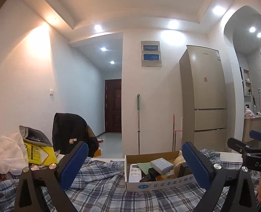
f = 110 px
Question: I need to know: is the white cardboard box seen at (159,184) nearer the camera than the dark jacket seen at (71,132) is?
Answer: yep

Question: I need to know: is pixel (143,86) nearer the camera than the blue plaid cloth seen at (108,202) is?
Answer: nope

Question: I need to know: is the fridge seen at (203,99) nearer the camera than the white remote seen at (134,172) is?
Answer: nope

